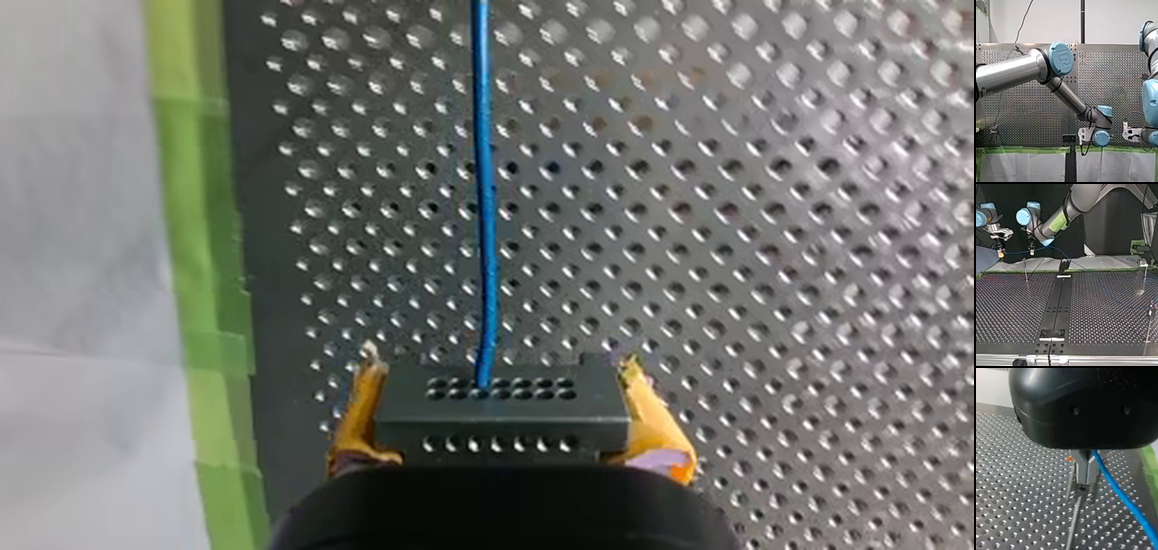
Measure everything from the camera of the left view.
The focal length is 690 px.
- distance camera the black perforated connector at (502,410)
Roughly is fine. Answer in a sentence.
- The camera depth at the black perforated connector at (502,410) is 113 millimetres.
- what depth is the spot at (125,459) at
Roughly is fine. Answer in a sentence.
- The z-distance from the camera to the spot at (125,459) is 441 millimetres.
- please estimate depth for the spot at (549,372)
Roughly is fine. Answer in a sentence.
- Along the camera's viewing axis, the spot at (549,372) is 124 millimetres out.
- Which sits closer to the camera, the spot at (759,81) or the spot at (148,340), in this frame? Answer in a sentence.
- Depth-wise, of the spot at (759,81) and the spot at (148,340), the nearer is the spot at (759,81).
